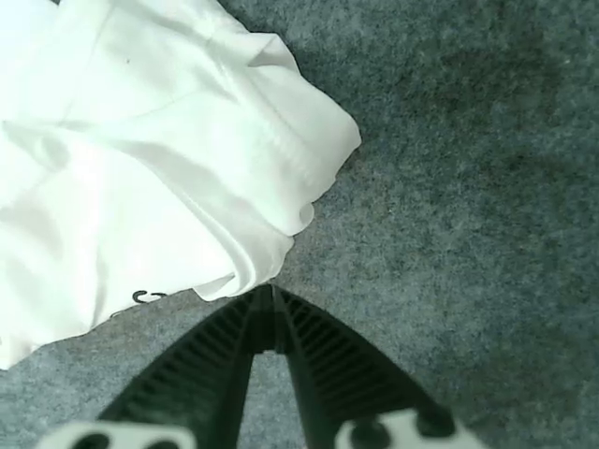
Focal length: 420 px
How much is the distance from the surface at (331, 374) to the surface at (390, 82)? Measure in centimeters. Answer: 13.5 cm.
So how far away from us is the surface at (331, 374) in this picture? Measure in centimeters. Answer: 9.0 cm.
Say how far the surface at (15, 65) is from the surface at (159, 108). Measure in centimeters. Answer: 6.0 cm.
